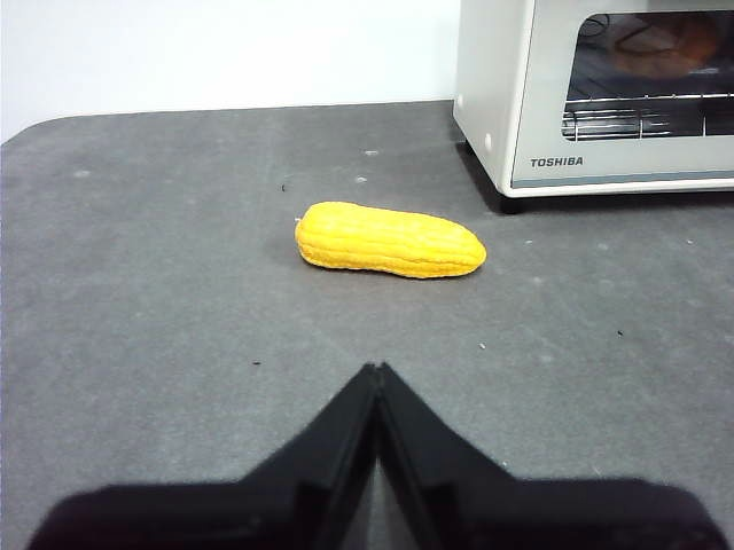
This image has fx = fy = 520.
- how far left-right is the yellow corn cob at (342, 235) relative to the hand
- Left by 0.024 m
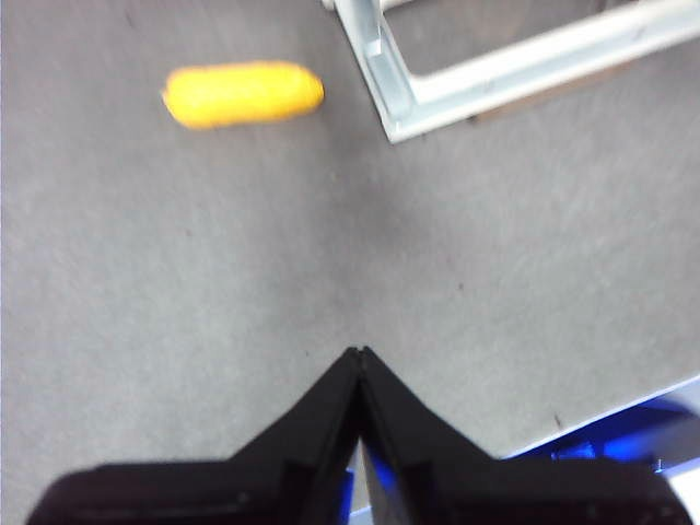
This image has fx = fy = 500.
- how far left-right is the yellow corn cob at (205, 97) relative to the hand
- Left by 0.129 m
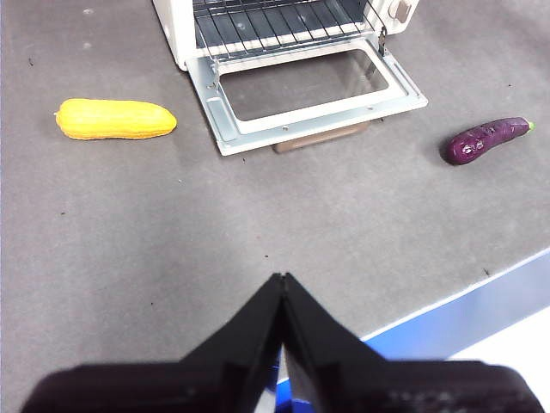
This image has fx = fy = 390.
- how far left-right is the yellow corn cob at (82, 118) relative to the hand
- Left by 0.233 m
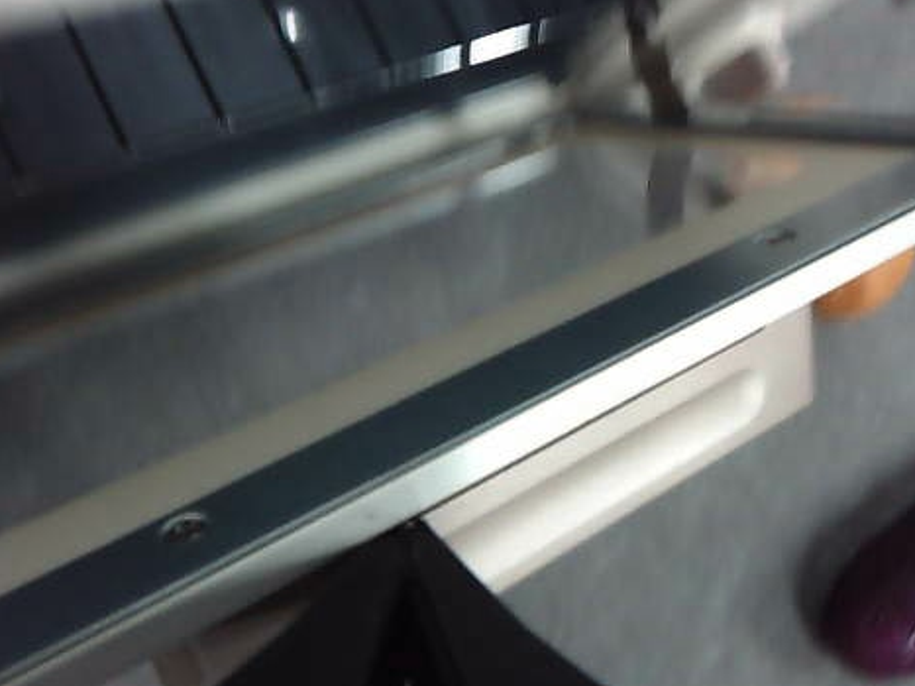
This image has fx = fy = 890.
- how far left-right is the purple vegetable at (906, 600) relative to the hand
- Right by 0.189 m
